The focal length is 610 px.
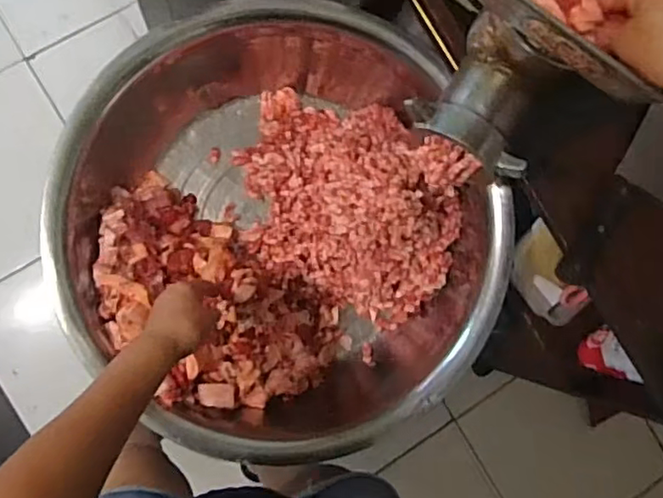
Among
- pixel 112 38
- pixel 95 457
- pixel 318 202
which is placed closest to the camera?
pixel 95 457

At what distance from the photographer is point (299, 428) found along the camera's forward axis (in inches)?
36.43

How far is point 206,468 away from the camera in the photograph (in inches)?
51.10

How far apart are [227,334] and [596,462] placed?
907 mm

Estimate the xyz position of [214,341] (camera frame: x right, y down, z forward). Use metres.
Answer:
(-0.162, 0.127, 0.840)

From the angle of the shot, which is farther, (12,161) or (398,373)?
(12,161)

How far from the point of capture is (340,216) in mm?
843

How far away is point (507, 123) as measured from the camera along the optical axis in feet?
1.81

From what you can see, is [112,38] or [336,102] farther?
[112,38]

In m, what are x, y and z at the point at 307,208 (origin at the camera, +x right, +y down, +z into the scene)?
(-0.035, -0.059, 0.879)

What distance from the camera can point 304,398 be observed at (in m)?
0.94

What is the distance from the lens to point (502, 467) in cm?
140.2

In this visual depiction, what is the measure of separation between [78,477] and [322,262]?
50.3 cm

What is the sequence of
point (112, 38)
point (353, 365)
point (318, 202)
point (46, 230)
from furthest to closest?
point (112, 38) → point (353, 365) → point (318, 202) → point (46, 230)

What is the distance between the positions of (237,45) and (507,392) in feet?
3.08

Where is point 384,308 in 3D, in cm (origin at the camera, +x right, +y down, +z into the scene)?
(8.1, 9.1, 94.4)

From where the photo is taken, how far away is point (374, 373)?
0.95 meters

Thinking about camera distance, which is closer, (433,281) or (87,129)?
(87,129)

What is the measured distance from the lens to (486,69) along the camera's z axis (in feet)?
1.79

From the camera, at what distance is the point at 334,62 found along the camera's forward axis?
3.175ft

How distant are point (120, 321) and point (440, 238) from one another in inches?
17.82

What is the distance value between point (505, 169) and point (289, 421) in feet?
1.81

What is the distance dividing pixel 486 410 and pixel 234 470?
22.68 inches
